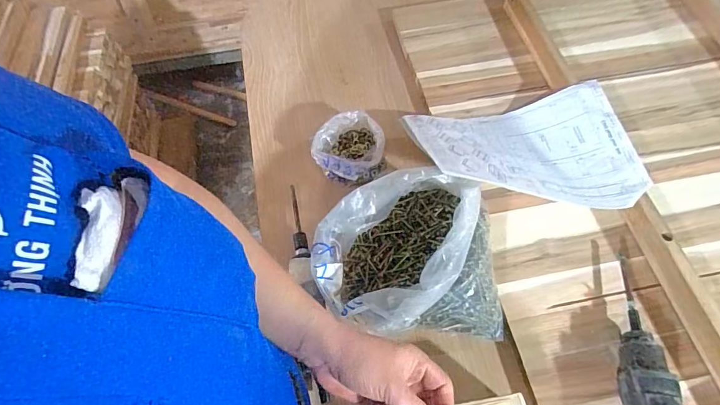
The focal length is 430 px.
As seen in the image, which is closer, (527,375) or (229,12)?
(527,375)

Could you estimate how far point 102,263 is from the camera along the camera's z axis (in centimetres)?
19.0

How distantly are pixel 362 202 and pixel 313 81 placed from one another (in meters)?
0.32

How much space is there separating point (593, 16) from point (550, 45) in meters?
0.12

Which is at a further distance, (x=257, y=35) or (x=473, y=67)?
(x=257, y=35)

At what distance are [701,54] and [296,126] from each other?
0.70 metres

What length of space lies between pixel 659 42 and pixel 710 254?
16.21 inches

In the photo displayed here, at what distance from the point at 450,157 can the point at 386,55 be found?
31.1 cm

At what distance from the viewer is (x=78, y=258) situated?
0.611 feet

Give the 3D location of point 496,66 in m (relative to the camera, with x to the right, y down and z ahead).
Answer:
(0.230, -0.229, 0.729)

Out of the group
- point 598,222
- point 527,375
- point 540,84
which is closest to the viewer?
point 527,375

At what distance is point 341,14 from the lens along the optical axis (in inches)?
32.14

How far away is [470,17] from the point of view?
783 mm

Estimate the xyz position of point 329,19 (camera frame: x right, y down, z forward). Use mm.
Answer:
(-58, -345, 816)

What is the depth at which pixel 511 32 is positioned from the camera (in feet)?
2.51

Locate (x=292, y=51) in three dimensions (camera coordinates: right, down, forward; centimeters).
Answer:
(-12.2, -27.1, 77.9)

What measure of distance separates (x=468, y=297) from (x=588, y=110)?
0.34m

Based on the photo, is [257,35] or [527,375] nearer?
[527,375]

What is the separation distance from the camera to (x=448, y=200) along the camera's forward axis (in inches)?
21.16

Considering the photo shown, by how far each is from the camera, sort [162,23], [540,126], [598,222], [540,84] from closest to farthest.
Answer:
[598,222] < [540,126] < [540,84] < [162,23]

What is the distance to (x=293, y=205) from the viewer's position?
0.60m

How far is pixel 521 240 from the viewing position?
1.852 feet

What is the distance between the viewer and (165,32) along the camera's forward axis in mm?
1584
